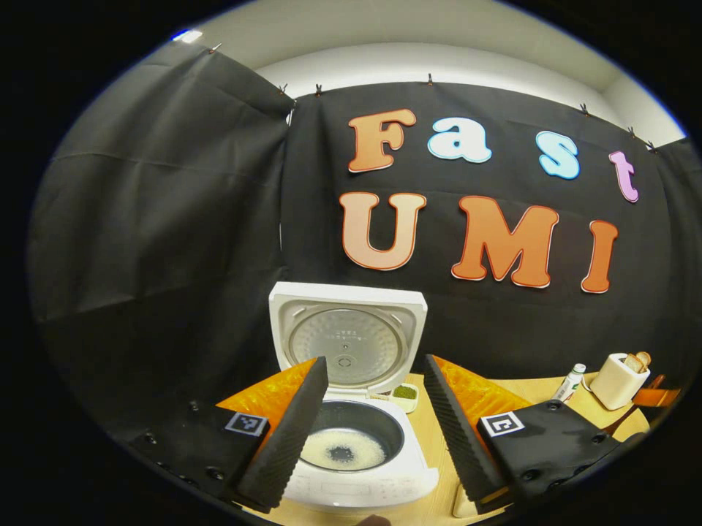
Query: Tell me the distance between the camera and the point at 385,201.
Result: Approx. 839 mm.
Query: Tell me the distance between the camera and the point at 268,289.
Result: Approx. 1005 mm.
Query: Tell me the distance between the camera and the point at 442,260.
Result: Approx. 758 mm.
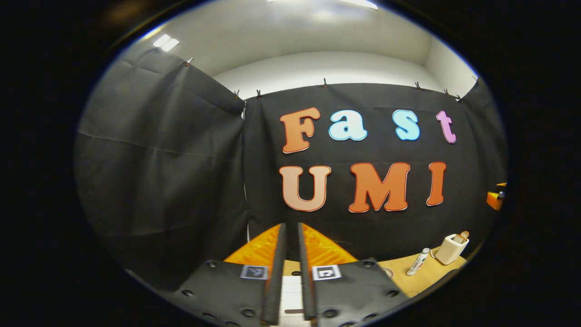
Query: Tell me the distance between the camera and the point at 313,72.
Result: Approx. 1277 mm.
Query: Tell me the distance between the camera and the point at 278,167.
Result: Approx. 1012 mm.
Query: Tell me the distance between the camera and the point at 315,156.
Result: Approx. 896 mm.
